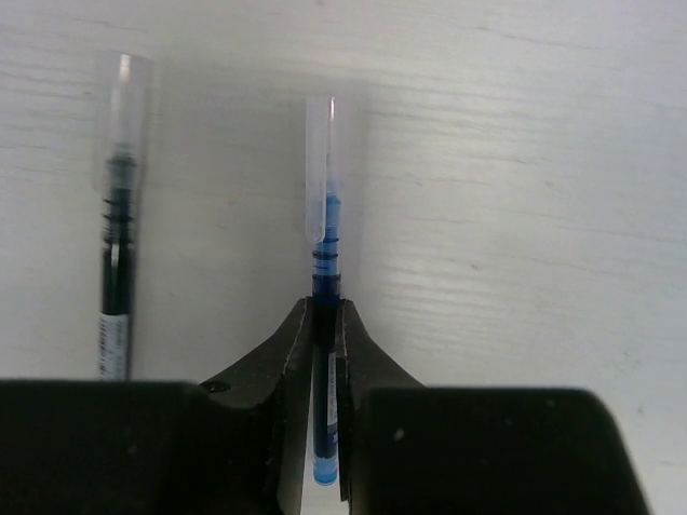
> farther from camera: the surface at 248,188 or the surface at 26,469?
the surface at 248,188
> Is the camera more than 300 millimetres away from the surface at 119,331?
no
> The surface at 384,146: less than 200 millimetres from camera?
yes
> In this image, which is closer: the surface at 309,361 or the surface at 555,252?
the surface at 309,361
> What distance is there between the surface at 248,188 and the surface at 37,184? A rough figure will do. Don't use digits.
seventy millimetres
> Please determine how far apart the surface at 119,331 and the surface at 555,252 are. A rough figure will do. Don't use digits.
one hundred fifty-nine millimetres
